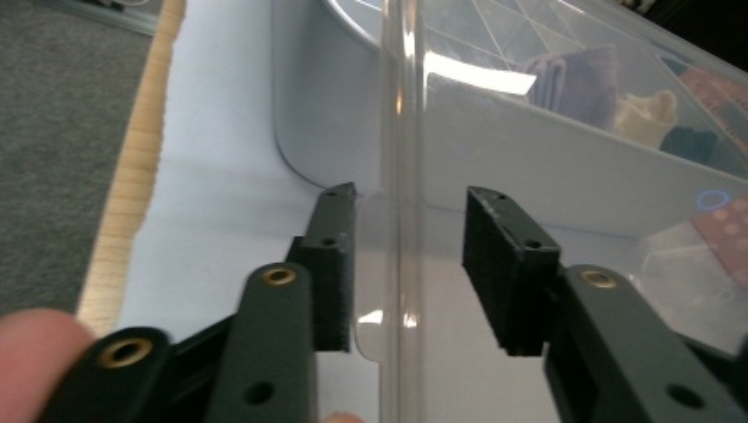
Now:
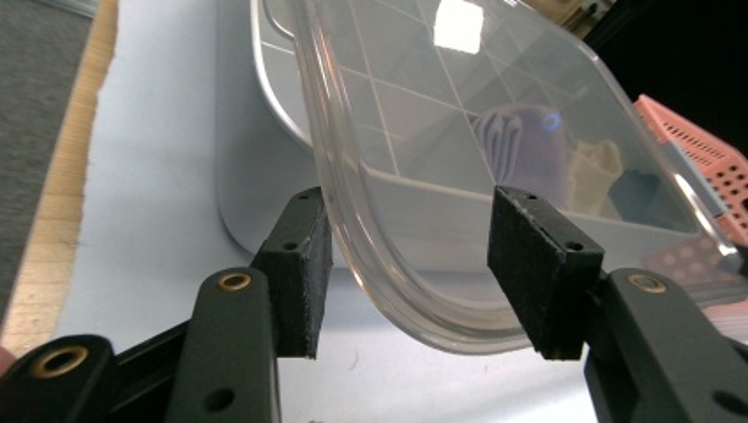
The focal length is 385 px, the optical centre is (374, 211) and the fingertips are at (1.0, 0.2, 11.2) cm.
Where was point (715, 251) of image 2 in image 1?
out of view
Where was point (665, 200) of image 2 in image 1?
[725, 156]
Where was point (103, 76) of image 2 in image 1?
[175, 35]
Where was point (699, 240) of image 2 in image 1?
out of view
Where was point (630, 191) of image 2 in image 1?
[684, 145]
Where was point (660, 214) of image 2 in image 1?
[721, 164]
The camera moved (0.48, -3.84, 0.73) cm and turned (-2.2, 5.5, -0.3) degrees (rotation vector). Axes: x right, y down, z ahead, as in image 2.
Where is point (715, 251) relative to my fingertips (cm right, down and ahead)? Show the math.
Same point in image 1: out of view, so can't triangulate
Depth ≈ 24.3 cm
Right of the camera ≈ 21.8 cm
Down from the camera ≈ 2.5 cm
From the fingertips = (right, down, depth) − fingertips = (21.8, 2.5, 24.3) − (1.0, 0.2, 11.2) = (20.8, 2.3, 13.1) cm
Would the fingertips close on that exact spot? no
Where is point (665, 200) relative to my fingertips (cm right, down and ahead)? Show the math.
Same point in image 1: (725, 156)
Lens distortion: small
Corrected for the turn = (725, 156) rotated by (2.2, -5.5, 0.3) degrees = (665, 147)
Shift in y = 147 − 200 = -53 px
Pixels from centre = 147 − 211 = -64 px
Depth = (focal length × move down − pixels from centre × move ahead) / shift = (385 × (-3.84) − (-64) × 0.73) / (-53) = (-1478.4 − (-46.72)) / (-53) = -1431.68 / (-53) = 27.0 cm
Right of the camera ≈ 20.8 cm
Down from the camera ≈ -0.8 cm
From the fingertips = (right, down, depth) − fingertips = (20.8, -0.8, 27.0) − (1.0, 0.2, 11.2) = (19.8, -1.0, 15.8) cm
Would the fingertips close on that exact spot? no
